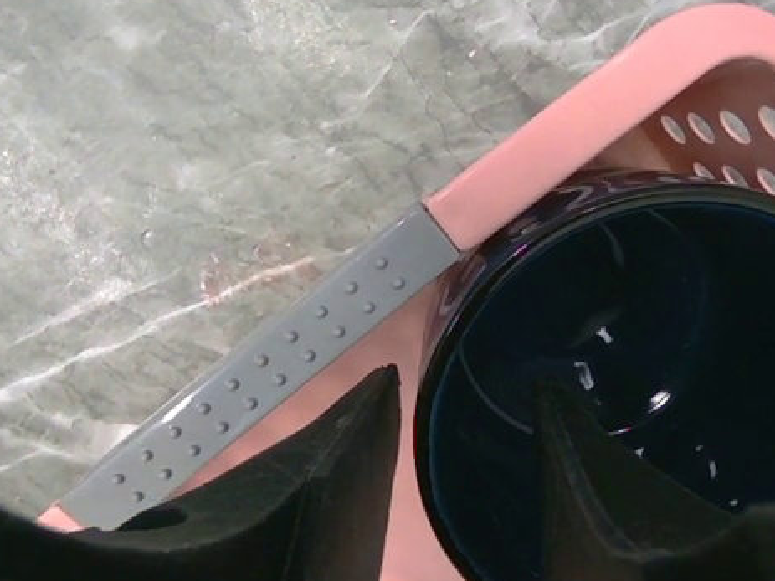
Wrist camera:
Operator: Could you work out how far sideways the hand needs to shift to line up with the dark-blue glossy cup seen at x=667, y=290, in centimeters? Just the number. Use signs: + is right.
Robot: 5.2
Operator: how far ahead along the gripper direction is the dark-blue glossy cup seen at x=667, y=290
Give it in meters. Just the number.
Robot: 0.043
